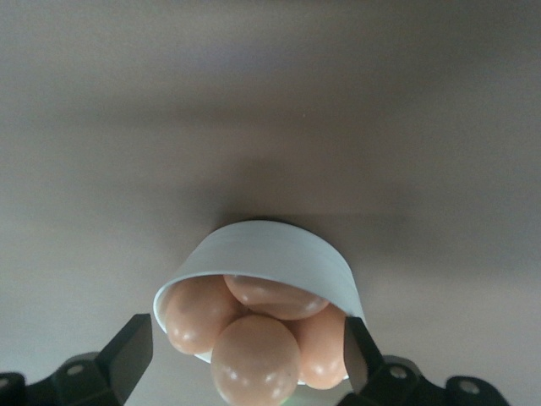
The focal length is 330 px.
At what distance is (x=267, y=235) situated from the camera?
162 mm

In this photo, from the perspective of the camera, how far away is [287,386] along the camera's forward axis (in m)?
0.149

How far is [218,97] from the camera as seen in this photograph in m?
0.138

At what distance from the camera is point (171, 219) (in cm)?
19.5

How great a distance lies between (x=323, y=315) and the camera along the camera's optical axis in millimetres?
176

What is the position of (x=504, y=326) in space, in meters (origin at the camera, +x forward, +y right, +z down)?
(0.208, 0.149, 0.079)

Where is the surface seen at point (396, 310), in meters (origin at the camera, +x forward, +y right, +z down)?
(0.217, 0.082, 0.071)

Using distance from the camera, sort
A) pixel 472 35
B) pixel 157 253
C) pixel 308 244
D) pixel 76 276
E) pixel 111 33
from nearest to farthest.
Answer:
1. pixel 472 35
2. pixel 111 33
3. pixel 308 244
4. pixel 157 253
5. pixel 76 276

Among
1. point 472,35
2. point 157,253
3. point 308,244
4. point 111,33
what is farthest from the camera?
point 157,253

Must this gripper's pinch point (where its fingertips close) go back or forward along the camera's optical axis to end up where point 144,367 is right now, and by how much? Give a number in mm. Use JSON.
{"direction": "back", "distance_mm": 22}

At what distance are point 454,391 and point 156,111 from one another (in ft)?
0.500

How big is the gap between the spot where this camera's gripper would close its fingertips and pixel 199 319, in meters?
0.027

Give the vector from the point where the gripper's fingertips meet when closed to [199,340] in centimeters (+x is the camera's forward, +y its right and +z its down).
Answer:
(0.7, -2.8, 1.2)

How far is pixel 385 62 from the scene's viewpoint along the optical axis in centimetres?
11.7

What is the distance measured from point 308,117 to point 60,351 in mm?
445

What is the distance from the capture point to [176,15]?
119 mm

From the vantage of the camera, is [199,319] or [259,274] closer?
[259,274]

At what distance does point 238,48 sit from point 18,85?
11.0 centimetres

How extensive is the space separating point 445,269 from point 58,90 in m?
0.217

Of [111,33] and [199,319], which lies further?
[199,319]

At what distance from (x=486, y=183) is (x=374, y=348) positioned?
0.087 m

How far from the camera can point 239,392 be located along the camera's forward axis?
14.5 centimetres

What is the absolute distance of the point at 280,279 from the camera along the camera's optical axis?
0.137 metres

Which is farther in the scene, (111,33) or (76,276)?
(76,276)

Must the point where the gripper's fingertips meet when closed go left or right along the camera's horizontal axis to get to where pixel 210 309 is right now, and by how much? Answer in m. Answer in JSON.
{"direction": "left", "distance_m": 0.021}

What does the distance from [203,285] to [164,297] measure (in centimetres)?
2.2

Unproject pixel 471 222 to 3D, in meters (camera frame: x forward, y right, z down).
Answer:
(0.157, 0.096, 0.009)
